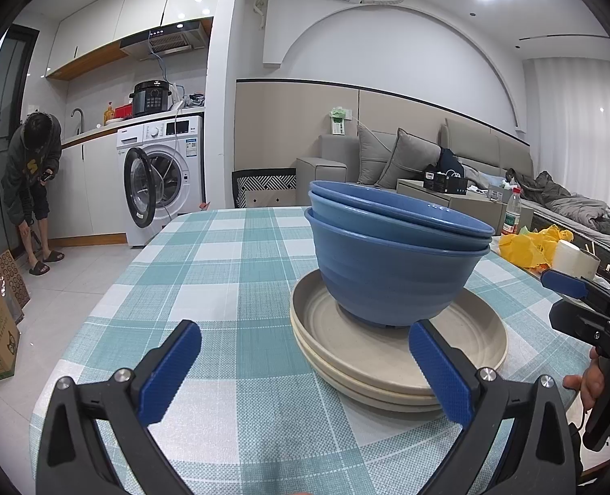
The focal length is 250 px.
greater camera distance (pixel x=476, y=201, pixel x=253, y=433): Pixel x=476, y=201
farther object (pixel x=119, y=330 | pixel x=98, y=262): Pixel x=98, y=262
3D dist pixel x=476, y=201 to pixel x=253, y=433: 105 centimeters
